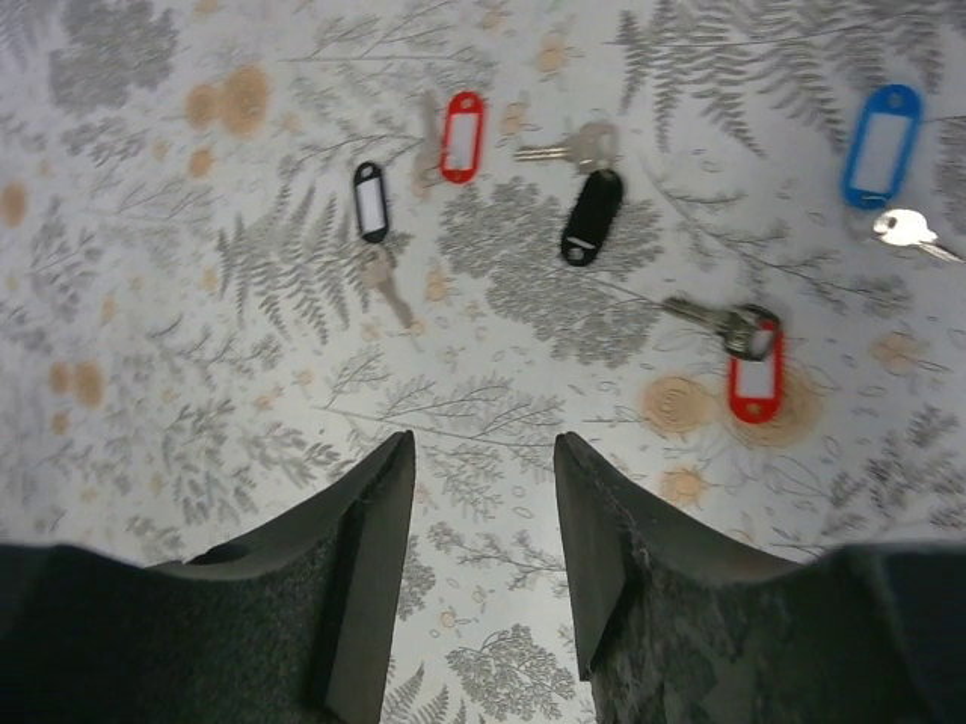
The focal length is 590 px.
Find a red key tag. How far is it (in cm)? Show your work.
Pixel: (464, 113)
Edge pixels: (457, 183), (468, 92)
Span in the image = sqrt((468 - 457)^2 + (183 - 92)^2) = 92 px
Actual span ≈ 4.9 cm
Distance from the camera = focal length * actual span / span in the image = 590 * 4.9 / 92 = 31.4 cm
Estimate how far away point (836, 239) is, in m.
0.247
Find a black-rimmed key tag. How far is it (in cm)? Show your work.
Pixel: (601, 195)
Edge pixels: (570, 264), (613, 171)
Span in the image = sqrt((613 - 570)^2 + (264 - 171)^2) = 102 px
Actual span ≈ 4.8 cm
Distance from the camera = focal length * actual span / span in the image = 590 * 4.8 / 102 = 27.8 cm
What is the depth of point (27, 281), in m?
0.504
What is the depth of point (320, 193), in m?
0.363
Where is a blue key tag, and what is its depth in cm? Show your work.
Pixel: (891, 119)
Edge pixels: (863, 209), (900, 85)
Span in the image = sqrt((900 - 863)^2 + (209 - 85)^2) = 129 px
Actual span ≈ 4.9 cm
Distance from the camera = focal length * actual span / span in the image = 590 * 4.9 / 129 = 22.4 cm
